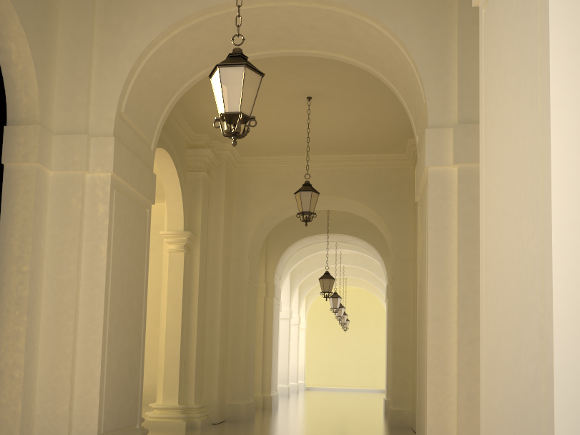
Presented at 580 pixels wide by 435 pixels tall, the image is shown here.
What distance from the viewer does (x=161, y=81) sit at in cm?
840

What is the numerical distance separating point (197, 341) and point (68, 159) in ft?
23.7

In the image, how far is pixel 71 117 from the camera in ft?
24.6

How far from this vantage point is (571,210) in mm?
2223

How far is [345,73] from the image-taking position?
11.6m

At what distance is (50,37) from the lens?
7559 mm

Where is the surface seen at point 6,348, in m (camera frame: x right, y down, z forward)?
(-3.09, 1.41, 6.63)

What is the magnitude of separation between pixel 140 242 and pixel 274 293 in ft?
39.4

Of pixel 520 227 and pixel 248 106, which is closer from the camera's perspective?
pixel 520 227

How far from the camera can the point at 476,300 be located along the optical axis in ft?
21.2

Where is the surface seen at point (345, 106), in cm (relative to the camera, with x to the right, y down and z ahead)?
(109, -219, 1299)

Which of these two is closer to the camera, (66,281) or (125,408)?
(66,281)

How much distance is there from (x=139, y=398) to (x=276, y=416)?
29.6 feet

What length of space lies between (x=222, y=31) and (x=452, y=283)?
4273 mm

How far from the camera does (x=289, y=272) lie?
2551cm

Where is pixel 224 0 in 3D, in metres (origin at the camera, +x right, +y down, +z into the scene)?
(-0.77, -2.50, 7.71)

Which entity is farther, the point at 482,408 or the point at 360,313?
the point at 360,313

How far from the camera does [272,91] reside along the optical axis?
487 inches

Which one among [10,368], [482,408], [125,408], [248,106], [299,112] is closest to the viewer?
[482,408]

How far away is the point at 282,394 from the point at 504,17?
86.4 ft

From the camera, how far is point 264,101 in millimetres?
12830

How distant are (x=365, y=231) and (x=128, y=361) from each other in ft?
43.4

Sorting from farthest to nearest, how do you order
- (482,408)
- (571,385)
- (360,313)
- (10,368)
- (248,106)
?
(360,313) > (10,368) > (248,106) > (482,408) > (571,385)
